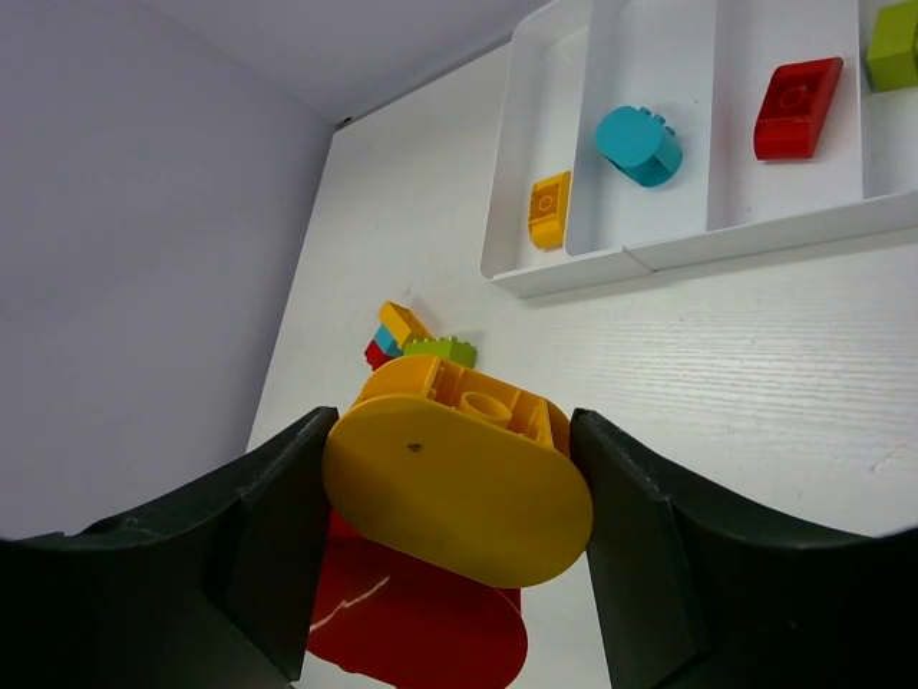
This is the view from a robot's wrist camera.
Please work out how wide the lego at (x=801, y=89) is. (in centimeters) Number only.
Answer:
3.6
Which is at a greater distance from the camera, the lego at (x=801, y=89) or the white tray at (x=696, y=61)?
Answer:
white tray
I'd like the real length of the lego at (x=801, y=89), please. (in centimeters) Number only.
Answer:
5.7
